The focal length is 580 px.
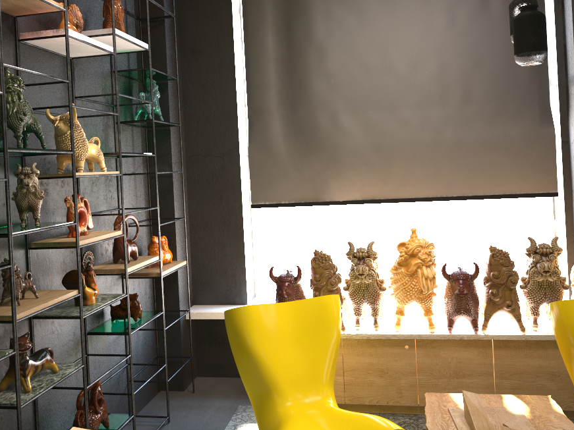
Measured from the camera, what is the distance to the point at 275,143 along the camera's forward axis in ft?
14.4

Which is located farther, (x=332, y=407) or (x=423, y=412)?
(x=423, y=412)

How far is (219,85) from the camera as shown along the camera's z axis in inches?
174

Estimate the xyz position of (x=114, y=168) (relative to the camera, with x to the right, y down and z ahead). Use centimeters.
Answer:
(-111, -30, 372)

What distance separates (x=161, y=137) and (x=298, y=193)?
1104 mm

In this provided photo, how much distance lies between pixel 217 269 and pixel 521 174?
2.32 m

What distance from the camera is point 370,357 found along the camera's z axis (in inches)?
149

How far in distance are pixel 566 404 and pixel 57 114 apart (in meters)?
3.37

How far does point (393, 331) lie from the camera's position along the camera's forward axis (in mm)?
3767

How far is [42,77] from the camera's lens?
2927mm

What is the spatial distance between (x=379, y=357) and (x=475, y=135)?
1674 mm

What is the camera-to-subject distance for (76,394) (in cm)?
322

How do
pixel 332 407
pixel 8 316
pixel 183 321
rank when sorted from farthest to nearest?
pixel 183 321
pixel 332 407
pixel 8 316

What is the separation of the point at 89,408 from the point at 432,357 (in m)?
2.03

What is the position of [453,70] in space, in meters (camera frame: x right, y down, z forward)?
(1.19, -1.03, 4.13)

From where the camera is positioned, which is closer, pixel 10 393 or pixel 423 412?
pixel 10 393

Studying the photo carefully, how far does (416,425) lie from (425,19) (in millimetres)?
2719

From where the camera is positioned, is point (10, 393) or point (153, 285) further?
point (153, 285)

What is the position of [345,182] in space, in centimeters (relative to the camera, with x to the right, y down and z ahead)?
(43, -24, 430)

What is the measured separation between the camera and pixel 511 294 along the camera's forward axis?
358cm

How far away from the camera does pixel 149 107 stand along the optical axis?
3816mm

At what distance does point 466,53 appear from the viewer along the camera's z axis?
410 cm

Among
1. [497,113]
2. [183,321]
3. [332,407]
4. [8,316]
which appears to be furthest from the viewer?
[183,321]
